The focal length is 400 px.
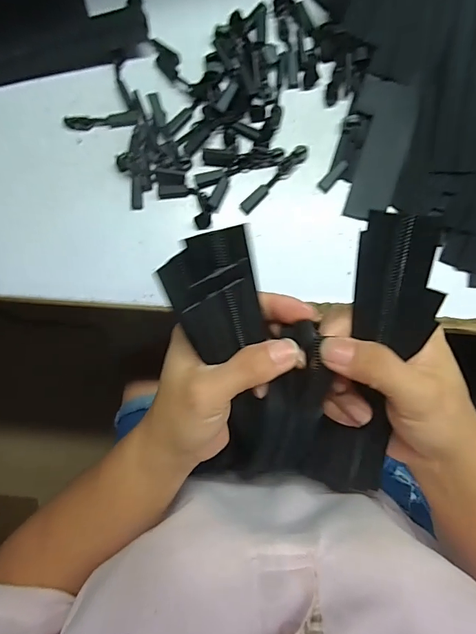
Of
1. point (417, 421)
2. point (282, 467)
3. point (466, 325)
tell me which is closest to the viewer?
point (417, 421)

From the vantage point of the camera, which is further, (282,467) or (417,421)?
(282,467)

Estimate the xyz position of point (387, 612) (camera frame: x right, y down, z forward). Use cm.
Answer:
(7.4, 14.6, 19.0)

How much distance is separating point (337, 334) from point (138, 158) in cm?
21.0

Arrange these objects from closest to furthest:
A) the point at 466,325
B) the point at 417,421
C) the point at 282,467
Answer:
1. the point at 417,421
2. the point at 466,325
3. the point at 282,467

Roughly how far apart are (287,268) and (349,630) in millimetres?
225

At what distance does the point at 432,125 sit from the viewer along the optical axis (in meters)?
0.28

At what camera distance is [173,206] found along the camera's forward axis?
0.32 m

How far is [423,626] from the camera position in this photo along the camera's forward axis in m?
0.18

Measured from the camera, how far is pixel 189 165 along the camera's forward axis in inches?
12.39

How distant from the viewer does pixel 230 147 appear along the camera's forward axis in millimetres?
314

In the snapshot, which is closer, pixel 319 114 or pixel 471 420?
pixel 471 420

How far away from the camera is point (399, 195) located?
30.0 centimetres

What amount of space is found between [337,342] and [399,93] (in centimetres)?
19.9

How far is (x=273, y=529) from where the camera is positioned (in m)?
0.24

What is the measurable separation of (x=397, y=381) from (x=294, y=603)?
0.404ft

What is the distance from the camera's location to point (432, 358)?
0.21 meters

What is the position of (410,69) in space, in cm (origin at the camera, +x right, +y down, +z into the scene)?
(11.7, -16.6, 28.6)

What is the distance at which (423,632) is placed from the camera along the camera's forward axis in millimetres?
182

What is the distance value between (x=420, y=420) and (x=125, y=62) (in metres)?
0.33

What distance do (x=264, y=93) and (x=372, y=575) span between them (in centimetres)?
32.4

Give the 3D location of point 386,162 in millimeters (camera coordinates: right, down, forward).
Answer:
(108, -110, 301)
